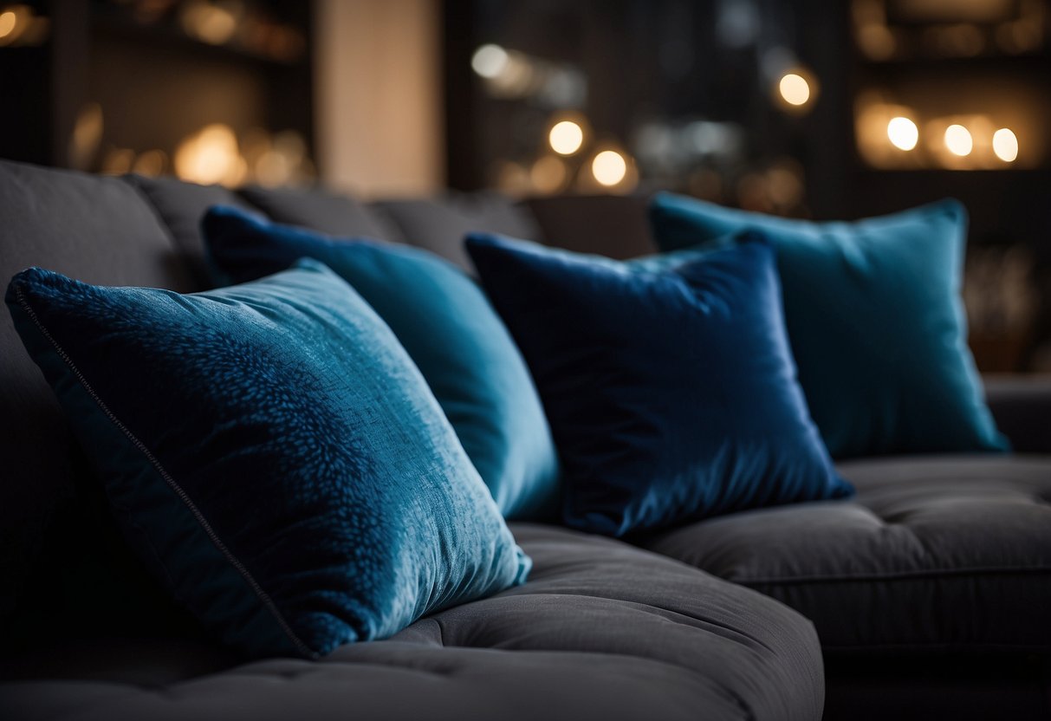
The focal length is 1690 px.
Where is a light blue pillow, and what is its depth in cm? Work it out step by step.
Location: (271, 454)
Edge pixels: (15, 277), (477, 597)
Size in the image = sqrt((477 - 15)^2 + (597 - 277)^2) = 562 px
True size ≈ 51.4 cm
Distance = focal length * true size / size in the image = 1690 * 51.4 / 562 = 154.6 cm
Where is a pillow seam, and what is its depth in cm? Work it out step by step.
Location: (166, 478)
Edge pixels: (15, 286), (311, 655)
Size in the image = sqrt((311 - 15)^2 + (655 - 286)^2) = 473 px
True size ≈ 42.5 cm
Distance = focal length * true size / size in the image = 1690 * 42.5 / 473 = 151.8 cm
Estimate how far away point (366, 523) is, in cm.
153.3
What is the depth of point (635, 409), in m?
2.05
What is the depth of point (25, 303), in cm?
153.8
